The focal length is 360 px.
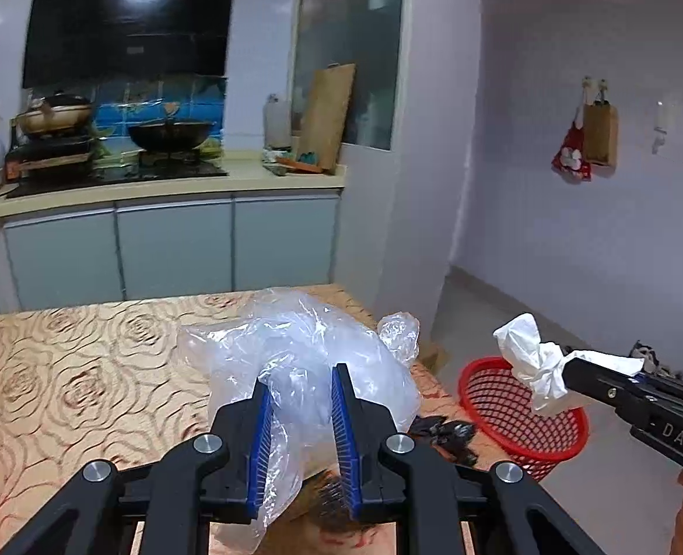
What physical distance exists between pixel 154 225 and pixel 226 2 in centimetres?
100.5

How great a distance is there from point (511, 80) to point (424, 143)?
1530mm

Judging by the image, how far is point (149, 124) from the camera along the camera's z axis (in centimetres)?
96.4

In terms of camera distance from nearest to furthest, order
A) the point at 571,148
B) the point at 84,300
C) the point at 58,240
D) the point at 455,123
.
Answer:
the point at 58,240 < the point at 84,300 < the point at 455,123 < the point at 571,148

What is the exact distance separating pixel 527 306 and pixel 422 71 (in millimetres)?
1728

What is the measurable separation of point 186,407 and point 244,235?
83.4 cm

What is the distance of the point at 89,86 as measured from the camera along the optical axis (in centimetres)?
102.7

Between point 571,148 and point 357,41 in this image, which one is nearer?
point 357,41

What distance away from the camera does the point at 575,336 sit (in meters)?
1.816

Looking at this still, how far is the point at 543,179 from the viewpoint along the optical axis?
1887 millimetres

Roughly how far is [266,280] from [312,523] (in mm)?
1025

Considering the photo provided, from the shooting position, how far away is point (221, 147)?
145.5 centimetres

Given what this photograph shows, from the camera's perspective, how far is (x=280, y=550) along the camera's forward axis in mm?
211

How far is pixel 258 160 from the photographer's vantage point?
58.42 inches

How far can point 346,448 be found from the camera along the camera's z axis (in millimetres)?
82

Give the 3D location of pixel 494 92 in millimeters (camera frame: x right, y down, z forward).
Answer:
(1055, -1227, 2031)

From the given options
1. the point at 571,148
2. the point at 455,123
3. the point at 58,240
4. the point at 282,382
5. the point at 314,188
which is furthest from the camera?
the point at 571,148

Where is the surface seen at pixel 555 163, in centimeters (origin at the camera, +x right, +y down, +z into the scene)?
(125.8, -65.8, 174.8)

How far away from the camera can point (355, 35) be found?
1.048 metres

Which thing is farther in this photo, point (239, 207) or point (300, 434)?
point (239, 207)

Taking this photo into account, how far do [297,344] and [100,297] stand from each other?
1.070 m

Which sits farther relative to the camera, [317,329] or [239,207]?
[239,207]

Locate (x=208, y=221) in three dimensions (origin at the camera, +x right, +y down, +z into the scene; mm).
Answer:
(-398, -171, 1025)
